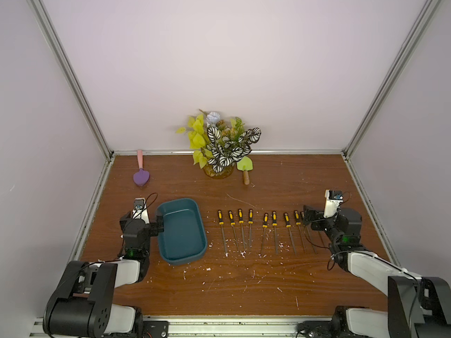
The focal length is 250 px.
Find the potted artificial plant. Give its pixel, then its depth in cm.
(216, 144), 90.1 cm
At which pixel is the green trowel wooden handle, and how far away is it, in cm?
(246, 165), 119.3 cm
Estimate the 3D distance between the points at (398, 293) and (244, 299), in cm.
47.8
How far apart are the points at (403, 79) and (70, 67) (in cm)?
122.4
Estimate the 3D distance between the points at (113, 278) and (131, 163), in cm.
78.9
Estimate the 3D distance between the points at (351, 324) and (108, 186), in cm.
101.1
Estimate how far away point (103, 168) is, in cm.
125.6
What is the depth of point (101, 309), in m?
0.444
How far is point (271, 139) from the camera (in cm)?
120.6
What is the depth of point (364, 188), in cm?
116.5
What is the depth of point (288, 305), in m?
0.807
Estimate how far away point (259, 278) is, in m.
0.858
